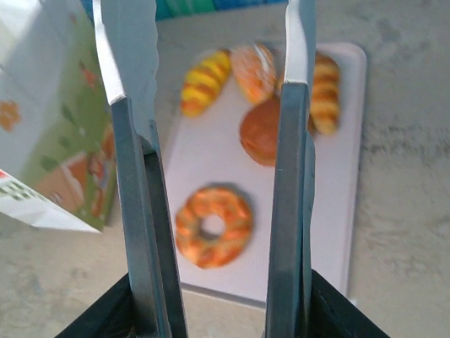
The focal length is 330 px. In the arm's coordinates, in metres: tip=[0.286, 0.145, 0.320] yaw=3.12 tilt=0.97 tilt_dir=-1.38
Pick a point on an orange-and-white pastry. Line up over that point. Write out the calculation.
Orange-and-white pastry: pixel (254, 69)
Spot straight below the gripper: (308, 321)
Gap right in the image ≈ -0.031 m
Gap up in the image ≈ 0.319 m
Image right, in the arm's axes = (cos(yaw), sin(yaw)) = (cos(3.12), sin(3.12)) = (-1.000, 0.022)
Image up, in the arm's axes = (-sin(yaw), cos(yaw)) = (-0.022, -1.000)
Move = gap right × image right + gap up × image up = -0.031 × (-1.000, 0.022) + 0.319 × (-0.022, -1.000) = (0.024, -0.320) m
Goal = tip + move = (0.286, 0.145) + (0.024, -0.320) = (0.310, -0.175) m
Length of the move = √(0.024² + (-0.320)²) = 0.321 m
Already lined up (within 0.02 m)? 0.321 ≥ 0.02, so no
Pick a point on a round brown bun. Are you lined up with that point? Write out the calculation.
Round brown bun: pixel (260, 130)
Spot straight below the gripper: (308, 321)
Gap right in the image ≈ -0.030 m
Gap up in the image ≈ 0.221 m
Image right, in the arm's axes = (cos(yaw), sin(yaw)) = (cos(3.12), sin(3.12)) = (-1.000, 0.022)
Image up, in the arm's axes = (-sin(yaw), cos(yaw)) = (-0.022, -1.000)
Move = gap right × image right + gap up × image up = -0.030 × (-1.000, 0.022) + 0.221 × (-0.022, -1.000) = (0.025, -0.222) m
Goal = tip + move = (0.286, 0.145) + (0.025, -0.222) = (0.311, -0.077) m
Length of the move = √(0.025² + (-0.222)²) = 0.223 m
Lined up (within 0.02 m)? 0.223 ≥ 0.02, so no
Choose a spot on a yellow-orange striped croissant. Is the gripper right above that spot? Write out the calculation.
Yellow-orange striped croissant: pixel (206, 82)
Spot straight below the gripper: (308, 321)
Gap right in the image ≈ -0.108 m
Gap up in the image ≈ 0.330 m
Image right, in the arm's axes = (cos(yaw), sin(yaw)) = (cos(3.12), sin(3.12)) = (-1.000, 0.022)
Image up, in the arm's axes = (-sin(yaw), cos(yaw)) = (-0.022, -1.000)
Move = gap right × image right + gap up × image up = -0.108 × (-1.000, 0.022) + 0.330 × (-0.022, -1.000) = (0.101, -0.332) m
Goal = tip + move = (0.286, 0.145) + (0.101, -0.332) = (0.387, -0.187) m
Length of the move = √(0.101² + (-0.332)²) = 0.347 m
Lined up (within 0.02 m)? 0.347 ≥ 0.02, so no
